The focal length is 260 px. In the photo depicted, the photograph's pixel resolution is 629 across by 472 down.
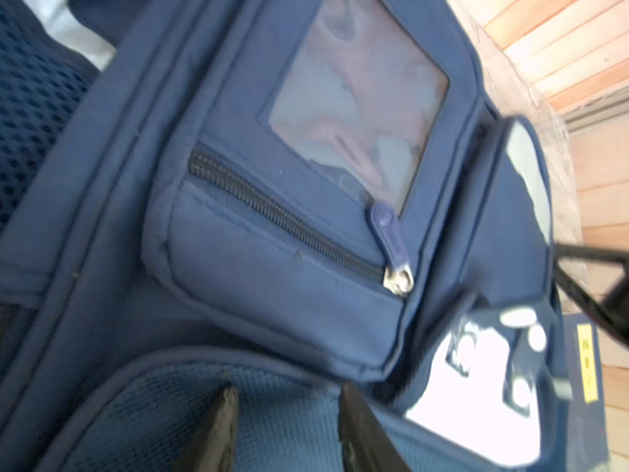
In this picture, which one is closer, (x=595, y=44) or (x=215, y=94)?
(x=215, y=94)

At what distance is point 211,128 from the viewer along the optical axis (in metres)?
0.084

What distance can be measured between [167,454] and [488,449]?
16.4 cm

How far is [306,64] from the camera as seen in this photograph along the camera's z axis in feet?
0.366

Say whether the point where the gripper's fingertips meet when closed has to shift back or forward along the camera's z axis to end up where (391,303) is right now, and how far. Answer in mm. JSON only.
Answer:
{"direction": "forward", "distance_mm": 36}

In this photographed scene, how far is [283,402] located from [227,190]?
0.234 feet

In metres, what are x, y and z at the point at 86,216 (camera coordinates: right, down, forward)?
(-0.061, -0.005, 0.065)

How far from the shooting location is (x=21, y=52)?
72 mm

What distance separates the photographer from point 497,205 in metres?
0.187

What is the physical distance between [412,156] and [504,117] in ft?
0.366

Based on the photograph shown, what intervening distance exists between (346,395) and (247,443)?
3.6cm

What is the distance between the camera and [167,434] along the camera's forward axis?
72 mm

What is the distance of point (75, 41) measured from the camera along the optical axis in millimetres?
87

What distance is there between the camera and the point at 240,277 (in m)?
0.087

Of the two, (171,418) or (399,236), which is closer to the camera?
(171,418)

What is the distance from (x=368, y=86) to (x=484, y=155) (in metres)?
0.100

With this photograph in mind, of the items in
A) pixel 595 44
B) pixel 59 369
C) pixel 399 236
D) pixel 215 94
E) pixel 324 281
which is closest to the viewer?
pixel 59 369

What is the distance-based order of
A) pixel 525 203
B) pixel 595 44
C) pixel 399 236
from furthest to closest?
pixel 595 44 → pixel 525 203 → pixel 399 236

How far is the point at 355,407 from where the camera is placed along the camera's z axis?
0.078 m

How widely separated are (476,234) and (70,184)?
19.4 cm

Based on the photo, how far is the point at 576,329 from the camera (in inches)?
15.27

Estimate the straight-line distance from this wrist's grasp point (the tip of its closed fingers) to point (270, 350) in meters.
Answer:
0.015

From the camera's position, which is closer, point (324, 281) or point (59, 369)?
point (59, 369)

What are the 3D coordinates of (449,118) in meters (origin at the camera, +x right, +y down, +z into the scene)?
(0.076, -0.063, 0.163)

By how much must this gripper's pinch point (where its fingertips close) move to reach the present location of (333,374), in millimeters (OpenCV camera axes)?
(18, 0, 15)

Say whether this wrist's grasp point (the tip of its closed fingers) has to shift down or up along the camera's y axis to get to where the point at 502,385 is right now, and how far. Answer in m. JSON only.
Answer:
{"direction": "down", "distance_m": 0.031}

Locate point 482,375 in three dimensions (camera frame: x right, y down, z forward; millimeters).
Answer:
(94, 74, 160)
